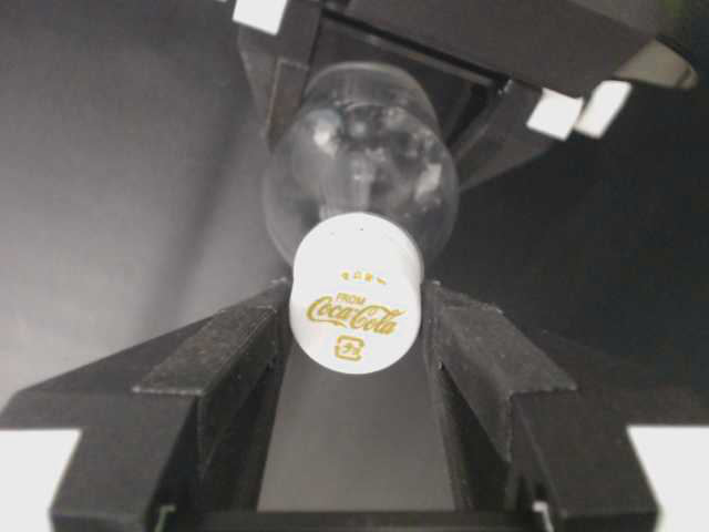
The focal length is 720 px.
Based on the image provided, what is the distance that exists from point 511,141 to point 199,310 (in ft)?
0.629

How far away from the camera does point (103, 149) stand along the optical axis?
348 mm

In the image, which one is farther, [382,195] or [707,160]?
[707,160]

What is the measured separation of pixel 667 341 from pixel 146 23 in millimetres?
303

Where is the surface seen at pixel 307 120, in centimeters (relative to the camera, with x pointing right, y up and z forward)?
(-1.4, 5.0, 23.1)

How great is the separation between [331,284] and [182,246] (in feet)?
0.681

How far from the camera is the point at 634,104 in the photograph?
13.08 inches

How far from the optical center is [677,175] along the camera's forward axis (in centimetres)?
34.5

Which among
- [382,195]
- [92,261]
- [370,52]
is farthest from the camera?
[92,261]

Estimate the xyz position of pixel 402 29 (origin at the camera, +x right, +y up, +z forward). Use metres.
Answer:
(0.015, 0.069, 0.201)

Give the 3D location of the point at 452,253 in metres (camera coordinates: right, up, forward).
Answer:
(0.052, 0.012, 0.363)

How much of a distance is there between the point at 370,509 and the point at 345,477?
27mm

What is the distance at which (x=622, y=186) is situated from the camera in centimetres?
34.7

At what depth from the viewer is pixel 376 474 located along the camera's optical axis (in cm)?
41.6

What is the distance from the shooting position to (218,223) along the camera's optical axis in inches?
14.18

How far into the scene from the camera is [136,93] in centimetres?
33.7

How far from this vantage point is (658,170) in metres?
0.344

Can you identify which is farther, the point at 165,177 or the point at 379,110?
the point at 165,177

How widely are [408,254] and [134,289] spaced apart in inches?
9.19

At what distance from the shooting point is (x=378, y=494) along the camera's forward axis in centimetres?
42.1

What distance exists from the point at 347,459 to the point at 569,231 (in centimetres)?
17.7

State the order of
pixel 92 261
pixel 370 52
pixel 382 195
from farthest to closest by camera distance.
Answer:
1. pixel 92 261
2. pixel 370 52
3. pixel 382 195

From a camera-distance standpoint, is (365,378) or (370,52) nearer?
(370,52)
